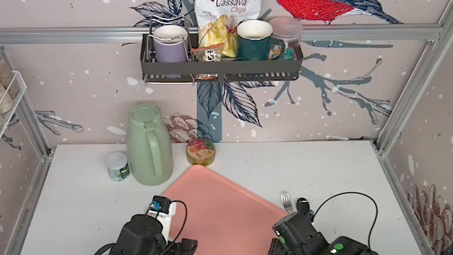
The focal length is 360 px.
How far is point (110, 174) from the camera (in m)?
1.134
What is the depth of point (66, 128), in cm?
122.0
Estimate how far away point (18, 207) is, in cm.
113.0
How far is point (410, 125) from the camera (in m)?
1.157
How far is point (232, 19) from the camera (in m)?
0.865
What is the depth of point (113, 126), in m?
1.216
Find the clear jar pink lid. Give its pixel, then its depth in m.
(287, 32), 0.858 m
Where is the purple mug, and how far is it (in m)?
(169, 41), 0.802 m
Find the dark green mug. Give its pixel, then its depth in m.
(255, 40), 0.807 m
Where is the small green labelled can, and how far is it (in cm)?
(118, 168), 110.7 cm
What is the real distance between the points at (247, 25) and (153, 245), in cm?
58.4
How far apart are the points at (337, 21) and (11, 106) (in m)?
0.886
